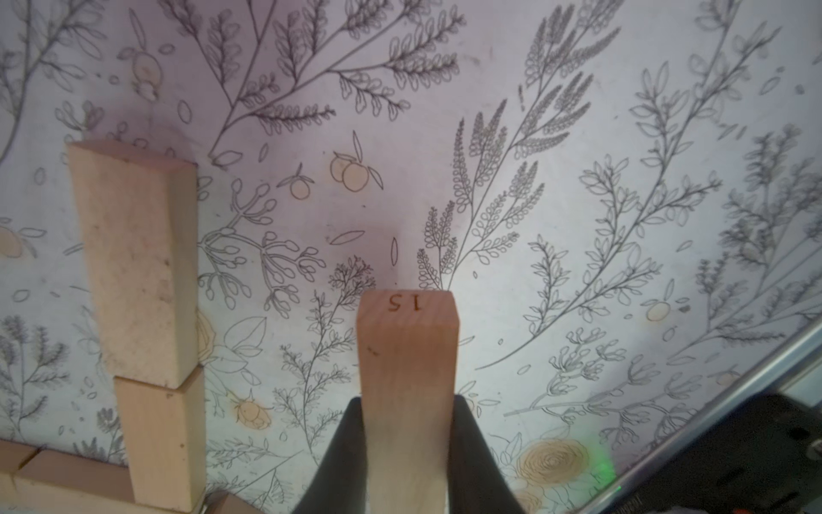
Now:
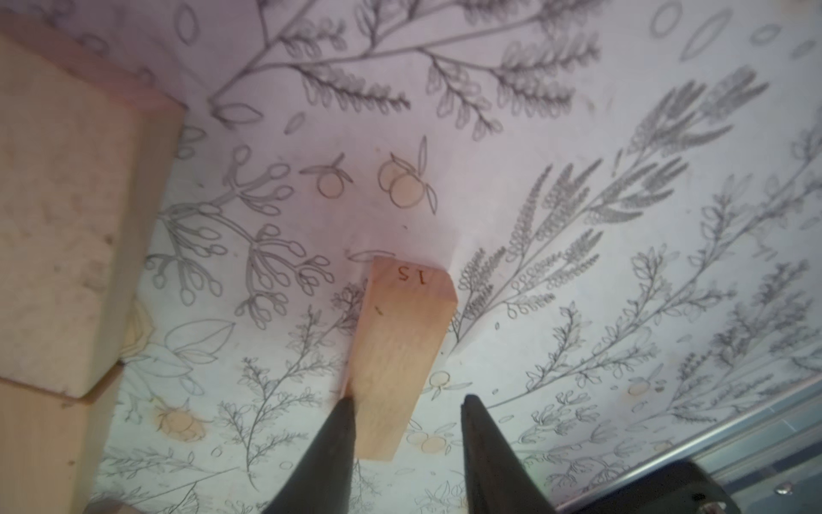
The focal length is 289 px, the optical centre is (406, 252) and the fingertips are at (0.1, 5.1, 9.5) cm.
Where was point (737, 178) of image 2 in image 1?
[653, 70]
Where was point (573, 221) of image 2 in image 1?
[503, 160]
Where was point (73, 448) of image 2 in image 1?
[180, 432]
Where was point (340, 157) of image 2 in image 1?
[299, 166]
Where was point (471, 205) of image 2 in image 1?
[409, 173]
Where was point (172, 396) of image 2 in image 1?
[240, 389]
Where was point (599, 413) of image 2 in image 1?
[624, 348]
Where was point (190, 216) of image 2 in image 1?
[217, 240]
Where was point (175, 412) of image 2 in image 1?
[245, 403]
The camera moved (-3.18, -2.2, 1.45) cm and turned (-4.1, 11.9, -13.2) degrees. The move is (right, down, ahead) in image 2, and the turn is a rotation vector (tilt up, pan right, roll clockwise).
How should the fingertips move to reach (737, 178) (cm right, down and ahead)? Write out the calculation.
Same point in image 1: (653, 70)
Lens distortion: small
With the camera's turn undone = (653, 70) rotated by (4.1, -11.9, 13.2) degrees = (602, 119)
Disparity in x = 602 − 737 = -135 px
Pixels from centre = 602 − 406 = 196 px
Depth = (focal length × move right − pixels from centre × move ahead) ÷ disparity = (289 × (-3.18) − 196 × 1.45) ÷ (-135) = (-919.02 − 284.2) ÷ (-135) = -1203.22 ÷ (-135) = 8.9 cm
Right of the camera ≈ 10.3 cm
Down from the camera ≈ -2.1 cm
Offset = (right, down, depth) − fingertips = (10.3, -2.1, 8.9) − (0.1, 5.1, 9.5) = (10.2, -7.2, -0.6) cm
Between the fingers? no
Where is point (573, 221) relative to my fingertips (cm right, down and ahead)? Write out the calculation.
Same point in image 1: (503, 160)
Lens distortion: small
With the camera's turn undone = (503, 160) rotated by (4.1, -11.9, 13.2) degrees = (461, 160)
Disparity in x = 461 − 573 = -112 px
Pixels from centre = 461 − 406 = 55 px
Depth = (focal length × move right − pixels from centre × move ahead) ÷ disparity = (289 × (-3.18) − 55 × 1.45) ÷ (-112) = (-919.02 − 79.75) ÷ (-112) = -998.77 ÷ (-112) = 8.9 cm
Right of the camera = (x − centre x) × depth ÷ focal length = (573 − 406) × 8.9 ÷ 289 = 5.1 cm
Down from the camera = (y − centre y) × depth ÷ focal length = (221 − 252) × 8.9 ÷ 289 = -1.0 cm
Offset = (right, down, depth) − fingertips = (5.1, -1.0, 8.9) − (0.1, 5.1, 9.5) = (5.0, -6.1, -0.6) cm
Between the fingers? no
